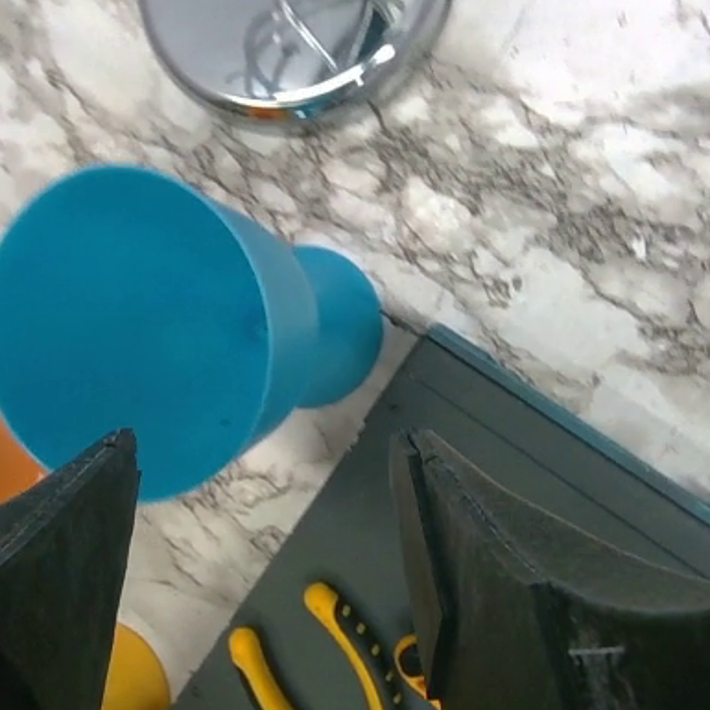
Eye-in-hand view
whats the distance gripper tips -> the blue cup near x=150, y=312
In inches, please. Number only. 3.8
